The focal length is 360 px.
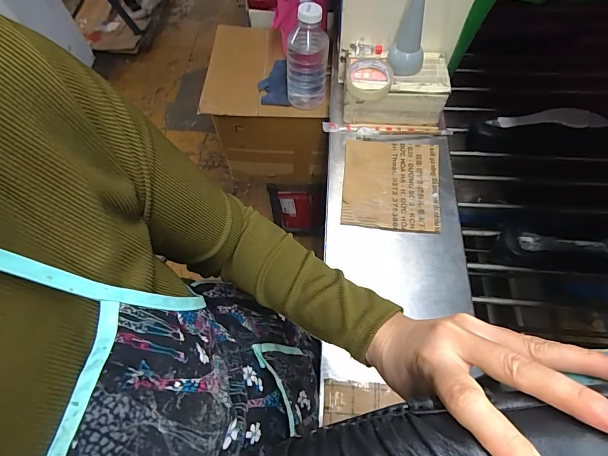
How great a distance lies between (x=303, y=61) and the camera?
2.664 ft

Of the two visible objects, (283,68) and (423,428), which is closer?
(423,428)

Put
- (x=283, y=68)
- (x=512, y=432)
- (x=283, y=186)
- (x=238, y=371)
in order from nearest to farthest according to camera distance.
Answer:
(x=512, y=432), (x=238, y=371), (x=283, y=68), (x=283, y=186)

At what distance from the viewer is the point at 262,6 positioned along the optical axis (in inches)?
40.97

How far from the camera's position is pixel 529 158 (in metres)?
0.764

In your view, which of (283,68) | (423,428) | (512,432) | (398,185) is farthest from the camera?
(283,68)

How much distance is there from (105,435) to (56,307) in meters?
0.075

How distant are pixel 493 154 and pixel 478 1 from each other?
0.294 m

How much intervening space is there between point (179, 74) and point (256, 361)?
83.14 inches

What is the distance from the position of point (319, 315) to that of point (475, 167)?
654mm

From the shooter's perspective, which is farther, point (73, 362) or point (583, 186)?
point (583, 186)

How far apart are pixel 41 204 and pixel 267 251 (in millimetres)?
203

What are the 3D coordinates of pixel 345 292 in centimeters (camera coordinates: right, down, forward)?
(3.5, 5.5, 30.6)

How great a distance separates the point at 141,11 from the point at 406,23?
2305 millimetres

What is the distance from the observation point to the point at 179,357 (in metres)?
0.208

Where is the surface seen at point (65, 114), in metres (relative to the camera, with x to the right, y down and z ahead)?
(-0.111, -0.053, 0.168)

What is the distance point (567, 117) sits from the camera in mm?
717

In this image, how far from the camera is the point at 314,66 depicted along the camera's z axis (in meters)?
0.824

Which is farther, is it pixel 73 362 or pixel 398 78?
pixel 398 78

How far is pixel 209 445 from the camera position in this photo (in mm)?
219

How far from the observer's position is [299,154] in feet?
3.347

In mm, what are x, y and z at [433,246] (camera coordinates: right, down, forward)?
(221, 31, 615)

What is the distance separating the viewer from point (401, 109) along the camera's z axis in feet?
2.339
